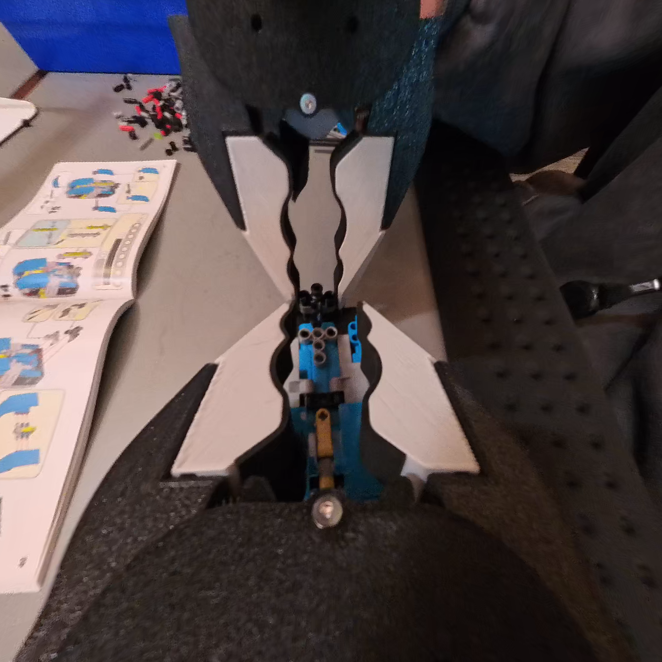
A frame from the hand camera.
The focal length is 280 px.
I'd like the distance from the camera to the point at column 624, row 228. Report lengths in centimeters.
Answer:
That's 22.0 centimeters.
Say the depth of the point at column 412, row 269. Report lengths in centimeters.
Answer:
Close to 25.5 centimeters.
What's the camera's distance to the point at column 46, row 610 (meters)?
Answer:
It's about 0.045 meters away.
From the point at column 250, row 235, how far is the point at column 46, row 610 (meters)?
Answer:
Straight line: 0.135 meters.
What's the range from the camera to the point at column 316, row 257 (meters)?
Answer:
The point at column 316, row 257 sits about 0.259 meters away.
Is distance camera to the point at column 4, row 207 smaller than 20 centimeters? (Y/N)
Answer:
N.
